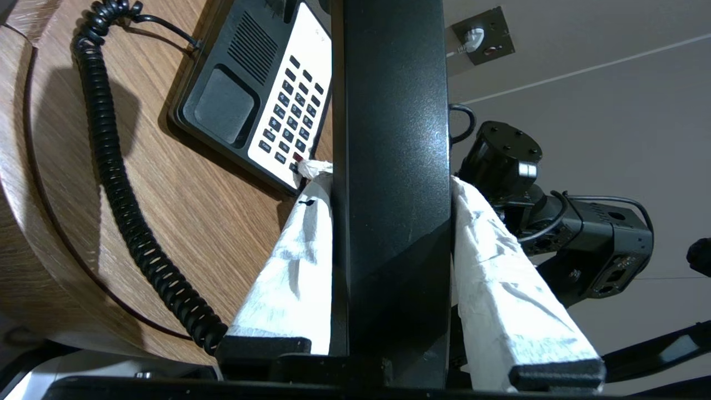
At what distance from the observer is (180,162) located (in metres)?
0.302

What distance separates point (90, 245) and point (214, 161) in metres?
0.126

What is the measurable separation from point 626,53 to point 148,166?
3.361 feet

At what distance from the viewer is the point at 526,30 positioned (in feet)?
2.336

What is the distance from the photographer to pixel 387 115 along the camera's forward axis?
94 mm

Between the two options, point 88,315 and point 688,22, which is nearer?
point 88,315

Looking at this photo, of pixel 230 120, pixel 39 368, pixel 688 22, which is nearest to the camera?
pixel 230 120

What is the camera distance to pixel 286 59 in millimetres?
369

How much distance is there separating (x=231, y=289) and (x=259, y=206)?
9.0 centimetres

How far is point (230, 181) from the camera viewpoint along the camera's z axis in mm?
347

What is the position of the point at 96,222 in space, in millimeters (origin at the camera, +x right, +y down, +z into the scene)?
(-180, 9, 240)

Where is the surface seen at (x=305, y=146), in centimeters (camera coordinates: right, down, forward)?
(-6.2, -6.8, 39.7)

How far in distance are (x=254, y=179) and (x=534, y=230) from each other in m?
0.287

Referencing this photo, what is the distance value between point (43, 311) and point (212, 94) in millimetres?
206

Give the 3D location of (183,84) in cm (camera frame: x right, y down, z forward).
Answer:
(-14.7, -10.2, 29.3)

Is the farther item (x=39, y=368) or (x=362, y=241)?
(x=39, y=368)

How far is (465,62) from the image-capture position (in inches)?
32.04

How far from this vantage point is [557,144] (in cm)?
90.1

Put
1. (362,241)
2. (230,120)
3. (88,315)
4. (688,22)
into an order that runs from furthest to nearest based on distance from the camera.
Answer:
(688,22) > (230,120) > (88,315) > (362,241)

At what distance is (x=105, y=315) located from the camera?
9.45 inches

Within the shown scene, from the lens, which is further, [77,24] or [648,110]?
[648,110]

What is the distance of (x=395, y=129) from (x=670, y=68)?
103.3 centimetres

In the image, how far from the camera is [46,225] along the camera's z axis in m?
0.216
